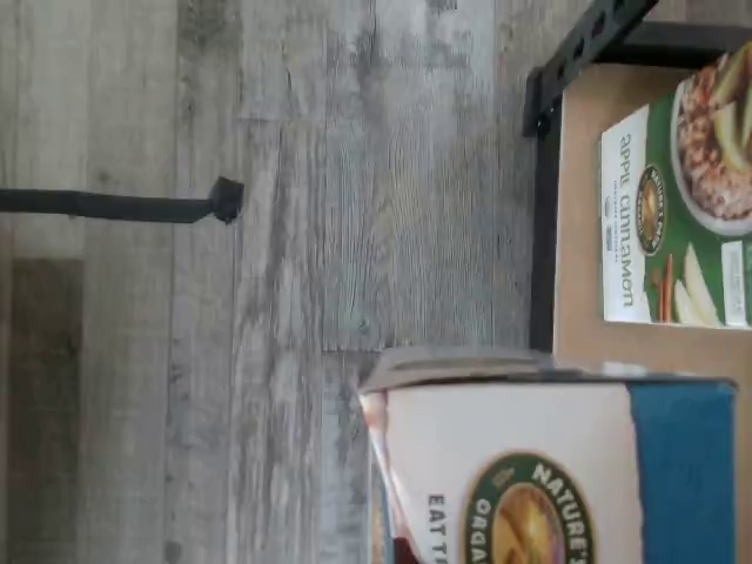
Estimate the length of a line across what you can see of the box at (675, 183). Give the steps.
Physical size ≈ 11.9 cm
Edge pixels: (675, 92), (675, 323)
Size in the image = 323 − 92 = 231 px
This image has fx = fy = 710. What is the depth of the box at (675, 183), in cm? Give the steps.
Distance = focal length × physical size / size in the image = 710 × 11.9 / 231 = 36.6 cm
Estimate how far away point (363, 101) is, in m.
0.558
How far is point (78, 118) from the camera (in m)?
0.554
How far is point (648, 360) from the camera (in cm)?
47.7
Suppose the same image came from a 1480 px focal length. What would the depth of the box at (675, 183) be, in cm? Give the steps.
Distance = focal length × physical size / size in the image = 1480 × 11.9 / 231 = 76.2 cm
